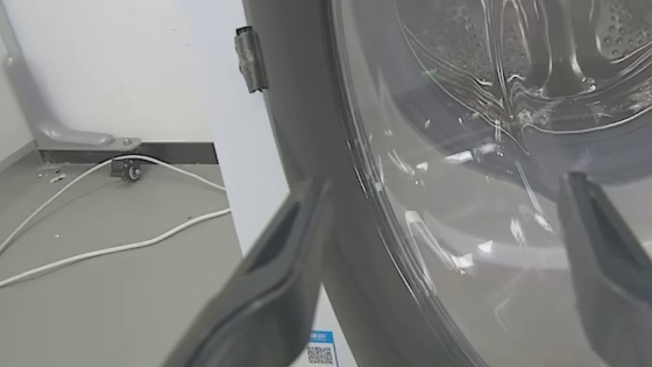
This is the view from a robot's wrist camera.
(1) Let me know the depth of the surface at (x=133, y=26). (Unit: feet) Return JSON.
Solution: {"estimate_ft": 3.8}
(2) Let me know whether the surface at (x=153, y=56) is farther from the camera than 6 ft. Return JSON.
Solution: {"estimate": false}
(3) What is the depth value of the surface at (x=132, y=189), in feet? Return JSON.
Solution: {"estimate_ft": 4.1}
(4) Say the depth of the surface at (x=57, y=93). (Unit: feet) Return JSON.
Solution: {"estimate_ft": 4.2}
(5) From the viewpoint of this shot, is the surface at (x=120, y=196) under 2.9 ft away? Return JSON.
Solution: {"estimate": false}
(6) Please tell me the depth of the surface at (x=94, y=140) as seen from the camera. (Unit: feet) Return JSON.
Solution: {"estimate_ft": 4.2}
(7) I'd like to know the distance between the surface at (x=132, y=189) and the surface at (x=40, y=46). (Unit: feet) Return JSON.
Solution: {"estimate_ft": 1.1}
